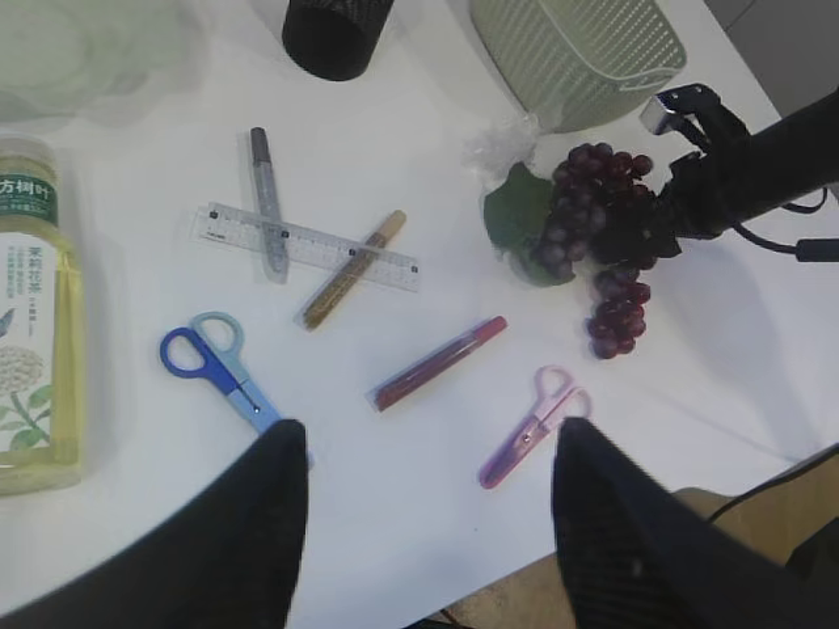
**Question:** Quick sanity check: is the red glue pen closer than 20in to the end effector tips?
**Answer:** yep

**Question:** Which direction and how far sideways to align the fingertips with the blue scissors, in inches?
**Answer:** left: 5.1in

**Question:** Which lies nearer to the arm's fingertips, the ruler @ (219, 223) or the bottle?
**Answer:** the bottle

